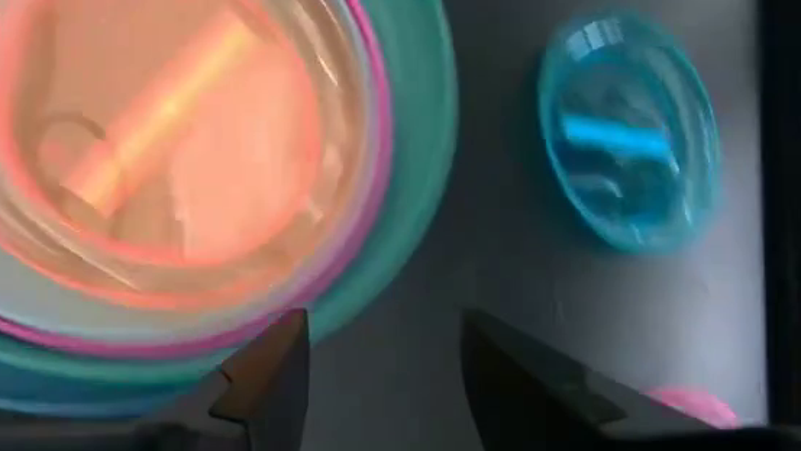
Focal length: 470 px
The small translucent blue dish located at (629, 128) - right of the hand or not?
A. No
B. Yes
B.
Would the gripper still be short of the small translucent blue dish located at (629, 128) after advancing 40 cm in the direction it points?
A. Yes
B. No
B.
